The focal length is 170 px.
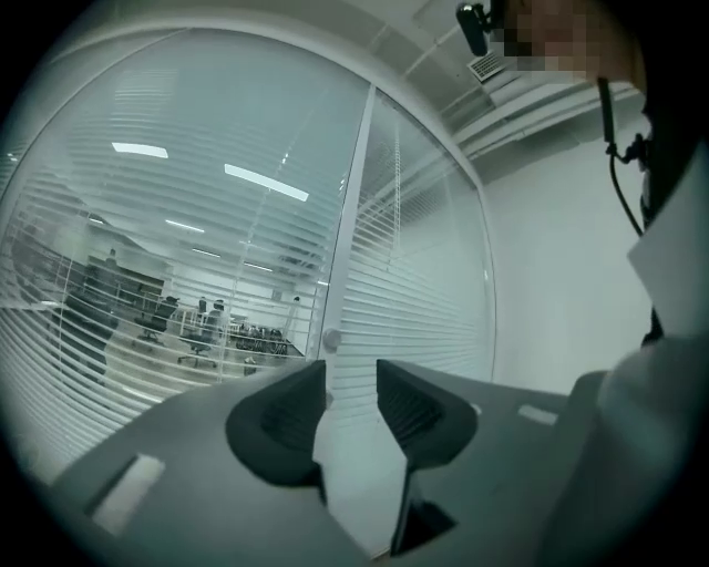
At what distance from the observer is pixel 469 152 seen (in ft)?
3.361

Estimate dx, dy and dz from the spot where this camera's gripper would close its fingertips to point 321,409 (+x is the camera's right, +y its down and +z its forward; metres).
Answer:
(-0.029, 0.029, -0.018)

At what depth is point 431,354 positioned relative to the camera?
432 millimetres

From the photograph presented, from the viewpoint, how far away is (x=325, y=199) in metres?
0.294

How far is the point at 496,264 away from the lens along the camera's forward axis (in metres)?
0.878

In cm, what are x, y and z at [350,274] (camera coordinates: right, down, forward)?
(-0.8, -1.6, 31.4)

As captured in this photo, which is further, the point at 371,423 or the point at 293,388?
the point at 371,423

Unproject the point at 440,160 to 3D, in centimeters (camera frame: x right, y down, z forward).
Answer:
(45.8, -65.9, 72.2)

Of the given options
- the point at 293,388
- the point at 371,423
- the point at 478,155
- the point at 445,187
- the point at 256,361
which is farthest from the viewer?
the point at 478,155

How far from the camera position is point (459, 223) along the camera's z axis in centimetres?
67.8

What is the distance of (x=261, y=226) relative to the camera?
0.726ft

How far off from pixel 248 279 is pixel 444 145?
1229 mm

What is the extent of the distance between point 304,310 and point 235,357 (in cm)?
11.4

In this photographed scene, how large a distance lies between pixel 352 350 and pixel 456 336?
44.7 centimetres

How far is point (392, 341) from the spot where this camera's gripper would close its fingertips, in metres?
0.268

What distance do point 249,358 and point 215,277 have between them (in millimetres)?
113

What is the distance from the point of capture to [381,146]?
0.454m

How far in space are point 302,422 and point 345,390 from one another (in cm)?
22.4

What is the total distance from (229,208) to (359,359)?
327 mm

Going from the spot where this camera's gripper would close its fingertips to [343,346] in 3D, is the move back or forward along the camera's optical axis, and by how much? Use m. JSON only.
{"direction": "forward", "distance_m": 0.171}

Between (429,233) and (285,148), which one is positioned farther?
(429,233)

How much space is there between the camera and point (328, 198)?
29.9 cm

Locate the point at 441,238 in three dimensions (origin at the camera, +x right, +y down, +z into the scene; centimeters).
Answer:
(31.2, -15.8, 55.5)

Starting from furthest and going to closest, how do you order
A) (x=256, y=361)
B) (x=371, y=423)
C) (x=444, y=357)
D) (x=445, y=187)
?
(x=445, y=187), (x=444, y=357), (x=371, y=423), (x=256, y=361)

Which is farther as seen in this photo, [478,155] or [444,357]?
[478,155]

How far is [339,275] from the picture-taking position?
0.286m

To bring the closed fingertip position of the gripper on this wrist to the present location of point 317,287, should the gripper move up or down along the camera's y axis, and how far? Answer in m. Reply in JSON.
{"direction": "up", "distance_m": 0.045}
